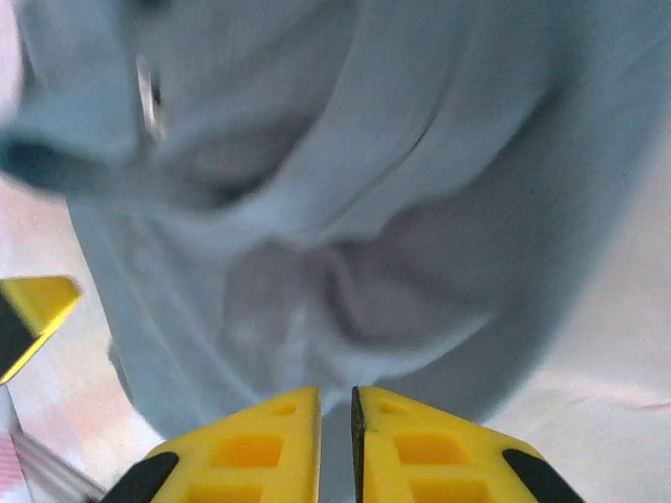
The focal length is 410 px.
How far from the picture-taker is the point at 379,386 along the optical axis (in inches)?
7.05

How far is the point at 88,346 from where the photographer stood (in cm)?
35.7

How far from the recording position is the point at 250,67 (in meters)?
0.164

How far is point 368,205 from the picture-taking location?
0.158 metres

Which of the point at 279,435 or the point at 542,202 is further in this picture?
the point at 542,202

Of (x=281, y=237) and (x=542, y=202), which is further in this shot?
(x=281, y=237)

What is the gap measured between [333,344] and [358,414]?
0.099 m

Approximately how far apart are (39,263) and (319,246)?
32.2 centimetres

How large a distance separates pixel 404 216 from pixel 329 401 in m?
0.096

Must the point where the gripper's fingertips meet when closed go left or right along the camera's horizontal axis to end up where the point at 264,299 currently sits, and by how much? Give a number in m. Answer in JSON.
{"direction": "left", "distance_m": 0.034}

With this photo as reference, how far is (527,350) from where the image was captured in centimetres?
14.8

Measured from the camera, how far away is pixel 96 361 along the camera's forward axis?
35.5 cm

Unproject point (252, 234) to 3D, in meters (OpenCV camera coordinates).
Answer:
(-0.036, -0.009, 0.190)

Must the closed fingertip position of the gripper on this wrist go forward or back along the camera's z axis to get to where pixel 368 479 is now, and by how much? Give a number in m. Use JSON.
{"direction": "back", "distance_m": 0.031}

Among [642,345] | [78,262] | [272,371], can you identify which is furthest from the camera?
[78,262]

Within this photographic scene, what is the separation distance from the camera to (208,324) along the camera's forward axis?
9.07 inches

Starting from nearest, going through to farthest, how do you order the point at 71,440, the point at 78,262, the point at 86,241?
the point at 86,241 < the point at 78,262 < the point at 71,440

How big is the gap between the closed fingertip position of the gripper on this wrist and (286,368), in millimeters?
112

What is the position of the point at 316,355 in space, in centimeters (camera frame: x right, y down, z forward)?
(-0.7, 4.7, 18.9)

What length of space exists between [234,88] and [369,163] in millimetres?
68

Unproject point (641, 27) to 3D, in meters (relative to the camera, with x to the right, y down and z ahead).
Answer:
(0.083, -0.060, 0.109)

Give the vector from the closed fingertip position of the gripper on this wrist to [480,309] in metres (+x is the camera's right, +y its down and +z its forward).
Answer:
(0.054, -0.014, 0.058)

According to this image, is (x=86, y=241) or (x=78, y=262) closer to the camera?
(x=86, y=241)

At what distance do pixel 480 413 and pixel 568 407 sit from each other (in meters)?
0.032

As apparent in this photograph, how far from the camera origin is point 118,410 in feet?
1.171

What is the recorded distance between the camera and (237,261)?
20.7cm

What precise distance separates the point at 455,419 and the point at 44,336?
0.231 metres
